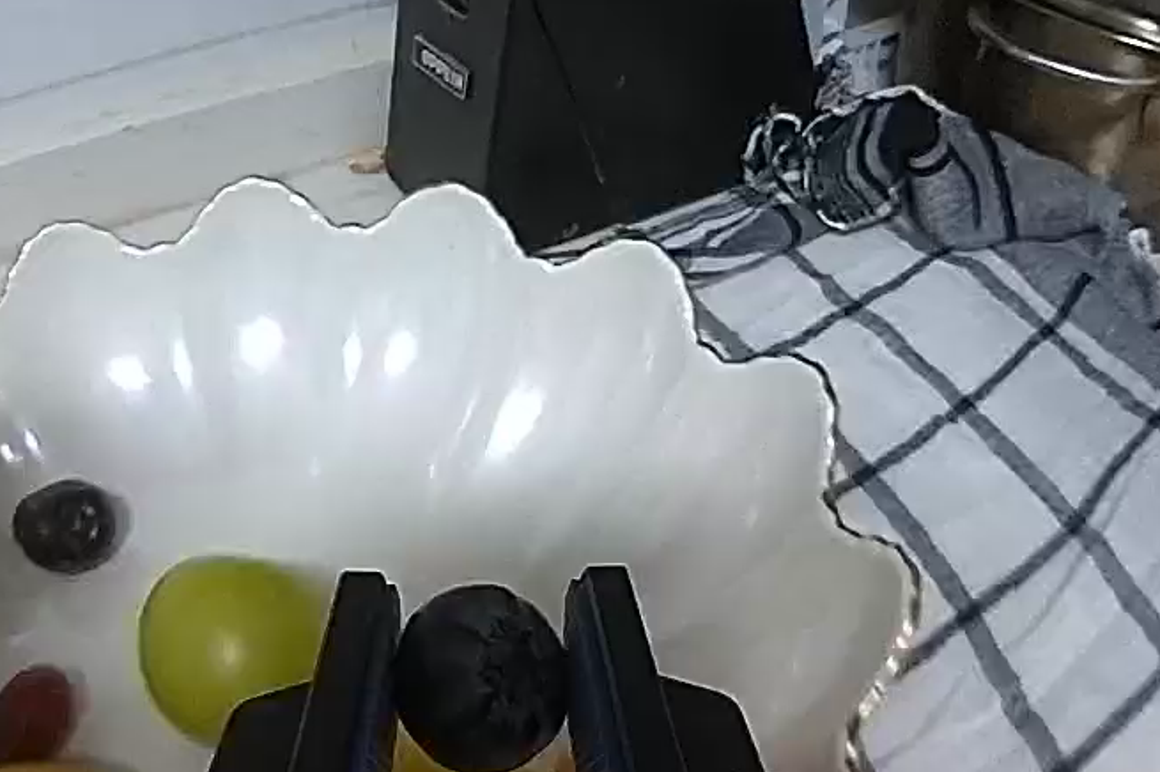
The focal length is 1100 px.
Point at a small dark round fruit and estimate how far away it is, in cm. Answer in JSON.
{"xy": [486, 679], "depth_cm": 10.7}
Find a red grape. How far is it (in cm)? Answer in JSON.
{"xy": [30, 714], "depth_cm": 23.8}
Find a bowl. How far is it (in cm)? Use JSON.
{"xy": [464, 374], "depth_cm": 31.5}
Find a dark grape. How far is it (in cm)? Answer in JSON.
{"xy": [66, 524], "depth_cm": 28.3}
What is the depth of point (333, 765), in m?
0.079
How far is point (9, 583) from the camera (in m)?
0.285
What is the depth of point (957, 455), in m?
0.325
